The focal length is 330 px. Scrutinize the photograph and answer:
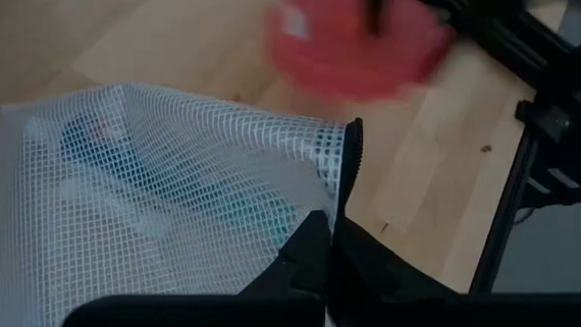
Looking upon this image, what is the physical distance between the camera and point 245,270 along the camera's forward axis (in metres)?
0.201

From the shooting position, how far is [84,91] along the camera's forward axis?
0.250 metres

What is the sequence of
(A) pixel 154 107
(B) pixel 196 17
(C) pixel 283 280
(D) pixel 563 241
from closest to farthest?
(C) pixel 283 280, (A) pixel 154 107, (B) pixel 196 17, (D) pixel 563 241

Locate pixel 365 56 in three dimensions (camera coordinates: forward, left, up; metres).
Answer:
(0.329, -0.075, 0.107)

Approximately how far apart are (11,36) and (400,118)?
324 mm

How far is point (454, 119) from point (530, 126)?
10.4 centimetres

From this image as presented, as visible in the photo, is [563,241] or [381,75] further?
[563,241]

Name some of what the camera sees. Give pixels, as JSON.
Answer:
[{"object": "mesh pouch", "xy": [145, 198]}]

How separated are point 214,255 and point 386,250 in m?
0.153

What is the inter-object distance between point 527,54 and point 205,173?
1.293 feet

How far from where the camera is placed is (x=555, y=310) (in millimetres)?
34

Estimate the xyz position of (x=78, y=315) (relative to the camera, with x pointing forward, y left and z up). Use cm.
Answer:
(3.5, 2.2, -1.6)

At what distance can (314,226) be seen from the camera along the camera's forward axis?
9.3 centimetres

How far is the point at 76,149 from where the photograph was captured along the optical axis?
223mm

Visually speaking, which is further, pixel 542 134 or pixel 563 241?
pixel 563 241

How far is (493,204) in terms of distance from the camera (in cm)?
31.9

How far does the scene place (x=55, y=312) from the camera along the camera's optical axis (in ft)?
0.646

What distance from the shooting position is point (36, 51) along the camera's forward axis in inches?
9.84
